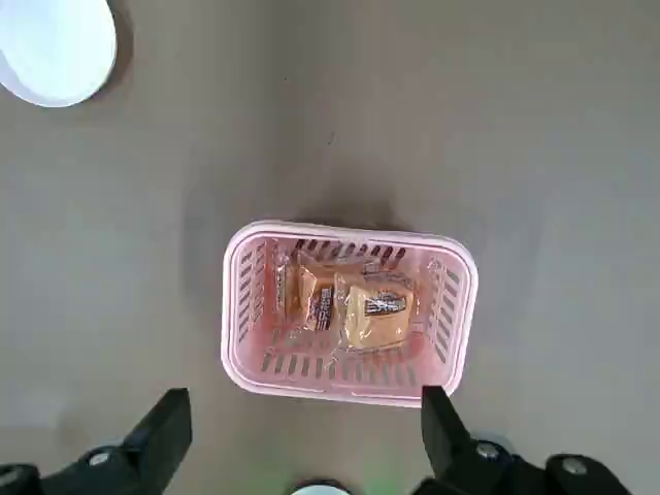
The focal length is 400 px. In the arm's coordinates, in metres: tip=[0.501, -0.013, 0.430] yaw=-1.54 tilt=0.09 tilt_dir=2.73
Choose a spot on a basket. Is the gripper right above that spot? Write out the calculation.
Basket: at (349, 308)
Spot straight below the gripper: (337, 230)
Offset right in the image ≈ 0.017 m
Offset up in the image ≈ -0.079 m
Image right, in the arm's axes = (cos(yaw), sin(yaw)) = (cos(-1.54), sin(-1.54)) = (0.031, -1.000)
Image up, in the arm's axes = (-sin(yaw), cos(yaw)) = (1.000, 0.031)
Move = offset right × image right + offset up × image up = 0.017 × (0.031, -1.000) + (-0.079) × (1.000, 0.031) = (-0.078, -0.019) m
Target = tip + move = (0.501, -0.013) + (-0.078, -0.019) = (0.423, -0.032) m
Distance to move = √((-0.078)² + (-0.019)²) = 0.080 m
Lined up (within 0.02 m)? 0.080 ≥ 0.02, so no
